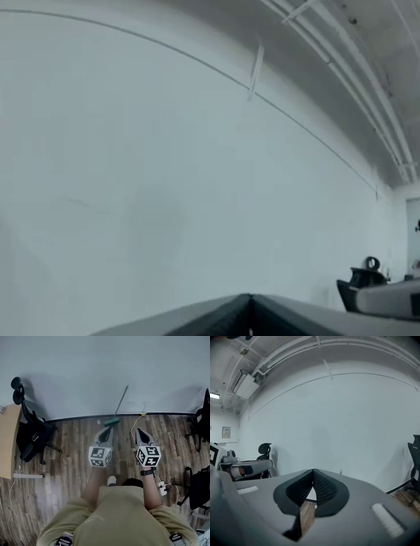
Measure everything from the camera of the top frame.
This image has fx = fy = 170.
What is the depth value of the point at column 386, row 220 in millimeters? A rough figure will do. -> Approx. 1964mm.
Tell me which of the point at column 252, row 251 and the point at column 225, row 86 is more distant from the lens. -> The point at column 225, row 86.
What distance is there between the point at column 108, row 128 and the point at column 91, row 267 in millimeters? A rough figure will do. -> Approx. 604mm.
Checking: how far is the point at column 332, row 201 from my camera right now in millimeters? A rough figure will do. -> Approx. 1326mm.
Can you tell how far the point at column 382, row 190 is from the camera in millimeters? A rough figure will do. -> Approx. 2064mm.
